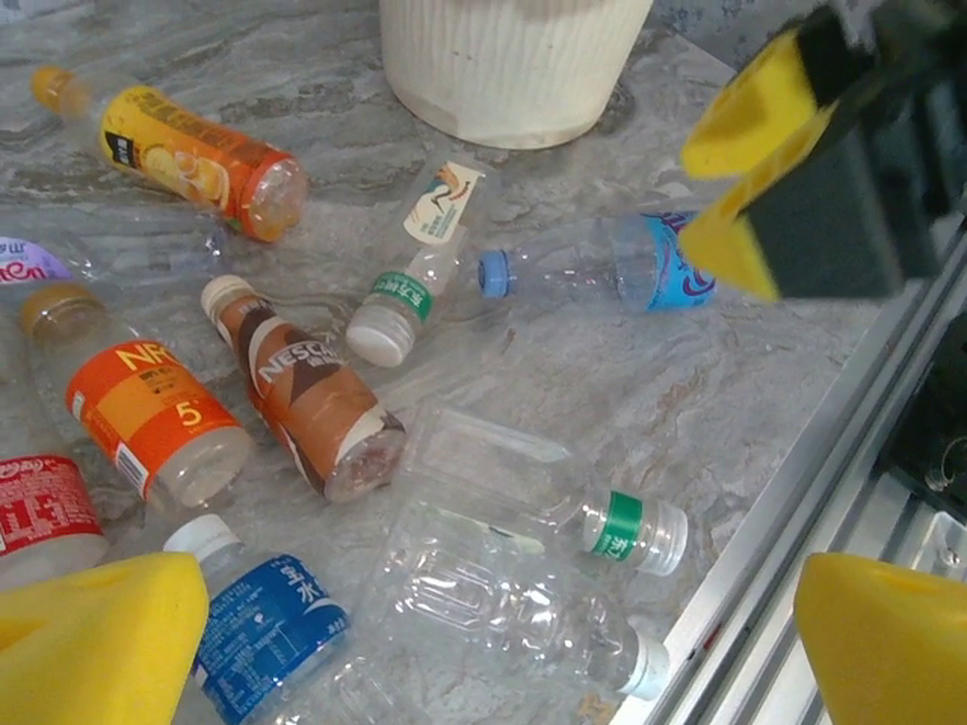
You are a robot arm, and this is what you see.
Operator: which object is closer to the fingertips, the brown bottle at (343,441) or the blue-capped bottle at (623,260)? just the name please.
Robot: the brown bottle
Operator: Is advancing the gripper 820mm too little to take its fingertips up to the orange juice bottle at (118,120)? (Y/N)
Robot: N
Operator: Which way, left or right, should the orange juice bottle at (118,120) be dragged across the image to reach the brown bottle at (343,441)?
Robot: right
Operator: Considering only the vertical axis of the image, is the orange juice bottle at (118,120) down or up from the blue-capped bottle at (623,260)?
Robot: up
